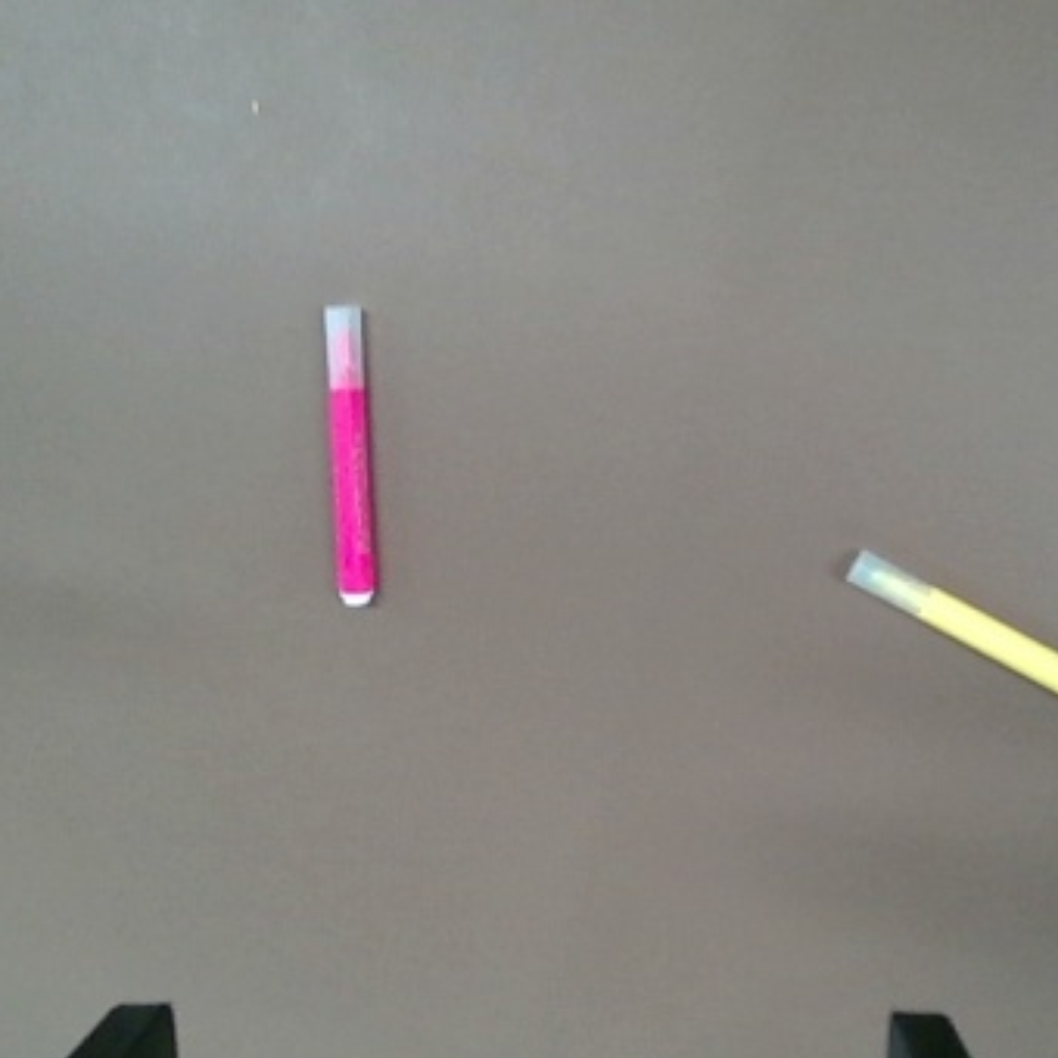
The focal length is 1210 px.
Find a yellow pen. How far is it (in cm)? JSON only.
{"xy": [872, 574], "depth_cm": 53.4}
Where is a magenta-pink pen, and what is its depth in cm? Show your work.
Pixel: (346, 318)
Opposite edges: (341, 305), (358, 604)
Size in pixels = √((358 − 341)² + (604 − 305)²) = 299 px
Actual size ≈ 13.2 cm
Distance = focal length × actual size ÷ size in pixels = 1210 × 13.2 ÷ 299 = 53.4 cm
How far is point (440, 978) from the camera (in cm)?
59.5
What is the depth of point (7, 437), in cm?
55.0
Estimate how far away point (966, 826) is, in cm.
55.9
